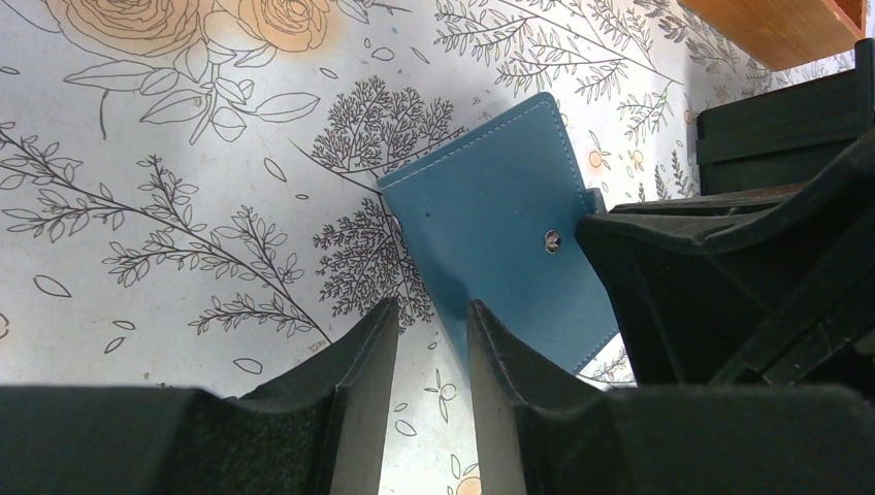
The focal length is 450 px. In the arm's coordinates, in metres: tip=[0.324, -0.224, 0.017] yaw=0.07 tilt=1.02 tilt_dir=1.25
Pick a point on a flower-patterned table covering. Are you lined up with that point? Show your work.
Flower-patterned table covering: at (211, 119)
Going straight down, the gripper lands at: (430, 307)
Gap right in the image ≈ -0.067 m
Gap up in the image ≈ 0.057 m
Image right, in the arm's axes = (cos(yaw), sin(yaw)) = (cos(0.07), sin(0.07)) = (0.998, 0.070)
Image up, in the arm's axes = (-sin(yaw), cos(yaw)) = (-0.070, 0.998)
Move = gap right × image right + gap up × image up = -0.067 × (0.998, 0.070) + 0.057 × (-0.070, 0.998) = (-0.071, 0.052) m
New position = tip + move = (0.324, -0.224) + (-0.071, 0.052) = (0.253, -0.172) m
Distance to move = √((-0.071)² + 0.052²) = 0.088 m
Lined up (within 0.02 m)? 0.088 ≥ 0.02, so no
